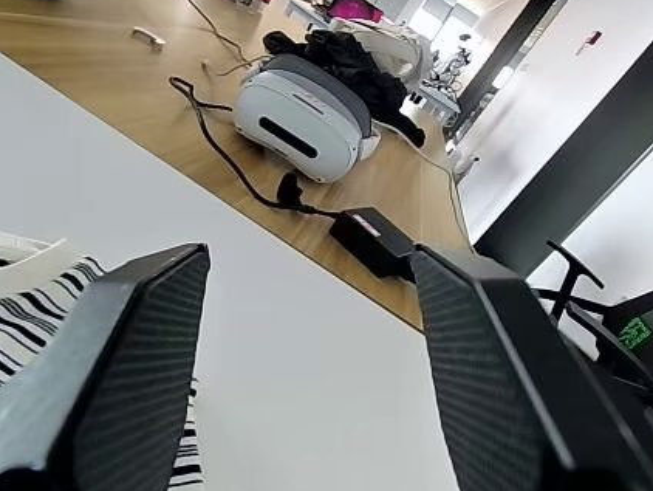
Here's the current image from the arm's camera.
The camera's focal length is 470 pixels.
Judging by eye, the point at column 486, row 318 is 6.9 centimeters from the camera.
Relative to the camera, the point at column 310, row 95 sits at a depth of 52.0 centimeters.
In terms of distance to the camera, between the point at column 8, row 296 and the point at column 163, row 225 the larger belongs to the point at column 163, row 225.
When the point at column 516, row 484 and the point at column 217, row 178 are compared by camera distance, the farther is the point at column 217, row 178.
The distance between the lens and the point at column 359, row 298 is 40.1 centimeters.
distance from the point at column 359, row 298 to the point at column 310, row 95 is roughly 24.9 centimeters
The point at column 163, row 225 and the point at column 8, row 296 are 12.6 centimeters apart.
